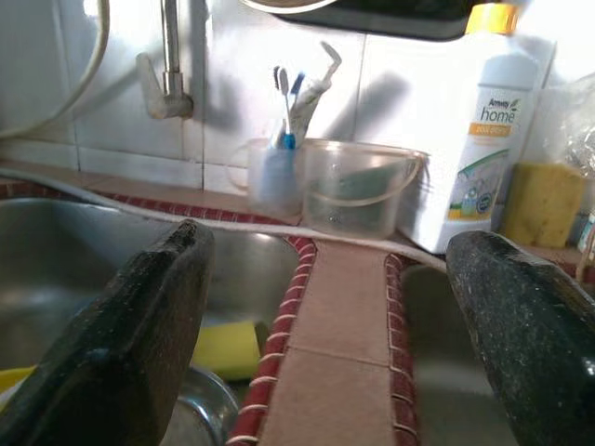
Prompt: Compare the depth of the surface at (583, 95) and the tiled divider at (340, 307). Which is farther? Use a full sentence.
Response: Between the surface at (583, 95) and the tiled divider at (340, 307), the more distant from the lens is the surface at (583, 95).

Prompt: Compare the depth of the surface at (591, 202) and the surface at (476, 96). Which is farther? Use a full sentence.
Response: Between the surface at (591, 202) and the surface at (476, 96), the more distant from the lens is the surface at (591, 202).

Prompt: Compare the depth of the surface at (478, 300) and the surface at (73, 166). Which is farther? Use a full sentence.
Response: Between the surface at (478, 300) and the surface at (73, 166), the more distant from the lens is the surface at (73, 166).

